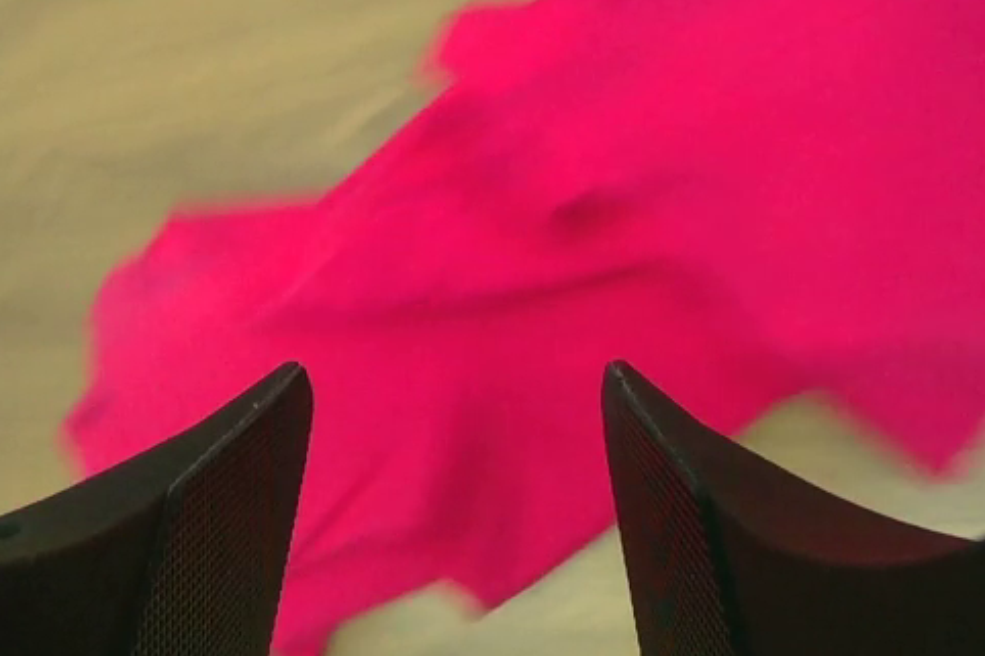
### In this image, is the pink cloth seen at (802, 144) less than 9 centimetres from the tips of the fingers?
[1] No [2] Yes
1

